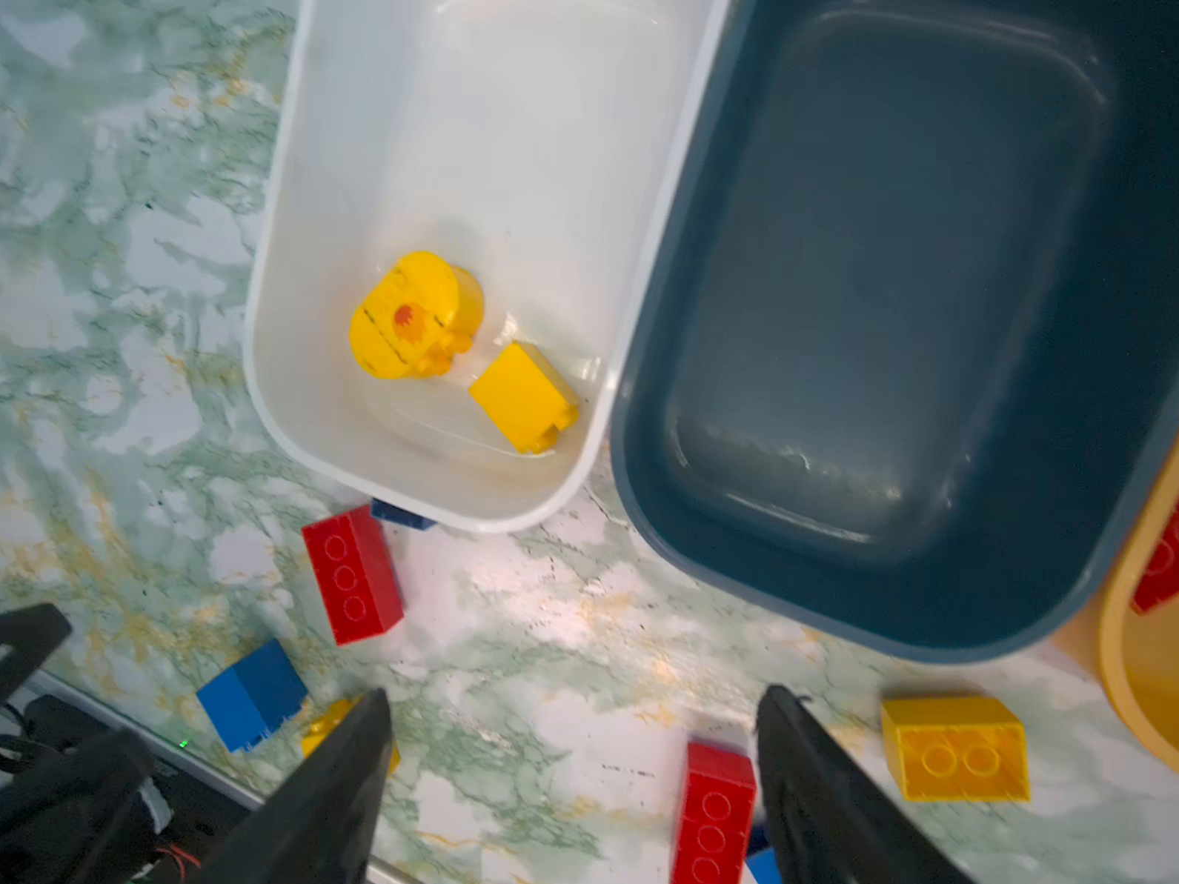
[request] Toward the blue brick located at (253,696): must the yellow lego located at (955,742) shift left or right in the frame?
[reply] left
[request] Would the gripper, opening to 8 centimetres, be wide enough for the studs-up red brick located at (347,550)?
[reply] yes
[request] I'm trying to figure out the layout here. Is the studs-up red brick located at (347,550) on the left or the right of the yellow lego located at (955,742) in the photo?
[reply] left
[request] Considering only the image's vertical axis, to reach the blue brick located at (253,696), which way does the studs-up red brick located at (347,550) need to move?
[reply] down
